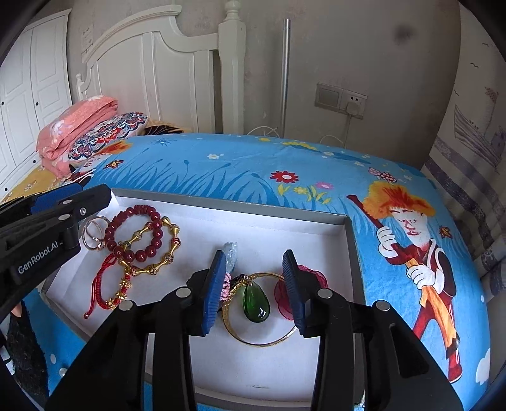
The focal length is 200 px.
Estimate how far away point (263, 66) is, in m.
0.56
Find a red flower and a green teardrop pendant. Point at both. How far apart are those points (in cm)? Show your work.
Red flower: pixel (287, 177), depth ≈ 28.5 cm
Green teardrop pendant: pixel (255, 306), depth ≈ 13.8 cm
Gap across the image ≈ 13.1 cm
Depth gap = 28.5 - 13.8 = 14.7 cm
Total distance = √(gap across the image² + depth gap²) = √(13.1² + 14.7²) = 19.7 cm
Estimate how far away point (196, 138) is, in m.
0.37
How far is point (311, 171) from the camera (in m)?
0.30
